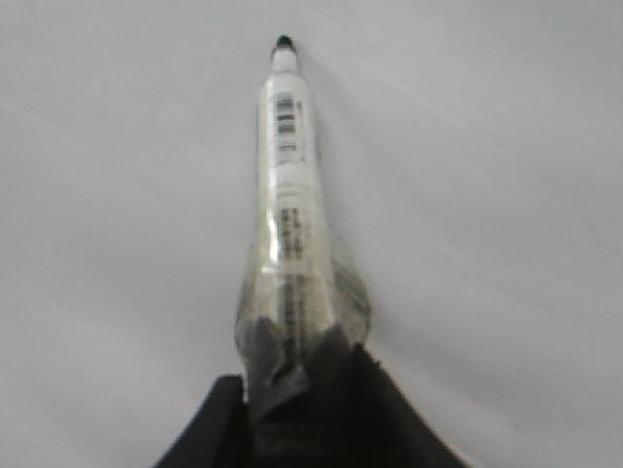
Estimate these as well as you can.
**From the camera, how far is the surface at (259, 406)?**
About 0.099m.

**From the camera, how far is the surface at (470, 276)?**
About 0.180m.

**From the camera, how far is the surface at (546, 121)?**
About 0.161m.

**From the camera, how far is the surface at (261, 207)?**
About 0.205m.

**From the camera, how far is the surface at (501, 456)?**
About 0.192m.

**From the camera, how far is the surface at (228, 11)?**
About 0.193m.

